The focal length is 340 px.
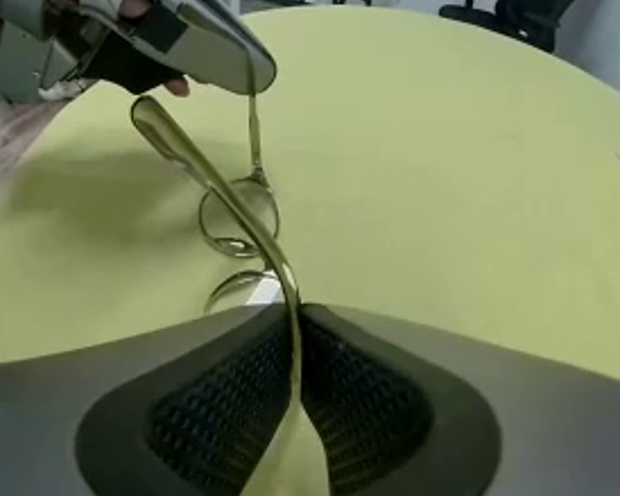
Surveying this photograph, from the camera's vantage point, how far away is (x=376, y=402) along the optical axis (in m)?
0.083

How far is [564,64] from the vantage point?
1.731 feet

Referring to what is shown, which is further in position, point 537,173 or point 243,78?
point 537,173

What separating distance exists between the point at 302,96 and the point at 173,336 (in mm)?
292

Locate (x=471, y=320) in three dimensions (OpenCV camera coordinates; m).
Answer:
(0.102, 0.050, 0.216)

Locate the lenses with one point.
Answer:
(243, 218)

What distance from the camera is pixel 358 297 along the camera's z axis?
214 mm

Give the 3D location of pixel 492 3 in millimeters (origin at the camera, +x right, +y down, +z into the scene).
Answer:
(1170, -1415, 1580)

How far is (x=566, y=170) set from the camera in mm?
322

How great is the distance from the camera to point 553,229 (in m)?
0.270

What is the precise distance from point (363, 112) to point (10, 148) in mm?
1624

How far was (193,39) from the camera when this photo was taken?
128 millimetres

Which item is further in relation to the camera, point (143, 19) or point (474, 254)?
point (474, 254)

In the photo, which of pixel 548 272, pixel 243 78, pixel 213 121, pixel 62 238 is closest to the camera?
pixel 243 78

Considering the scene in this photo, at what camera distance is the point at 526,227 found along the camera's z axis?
0.267 metres

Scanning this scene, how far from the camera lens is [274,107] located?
0.999 feet

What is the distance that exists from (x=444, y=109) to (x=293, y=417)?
33.4 centimetres

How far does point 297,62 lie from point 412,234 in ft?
0.834
